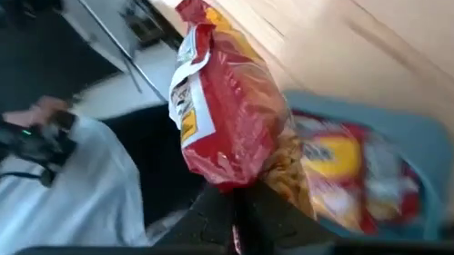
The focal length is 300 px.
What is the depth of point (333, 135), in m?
0.235
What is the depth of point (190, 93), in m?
0.102
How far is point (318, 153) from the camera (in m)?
0.246
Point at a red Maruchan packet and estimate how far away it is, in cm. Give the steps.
Position in the image: (228, 110)
Opposite edges: (180, 129), (281, 95)
Span in the image = √((281 − 180)² + (129 − 95)²) = 107 px
Physical span ≈ 3.5 cm
Depth = focal length × physical span / span in the image = 300 × 3.5 / 107 = 9.8 cm
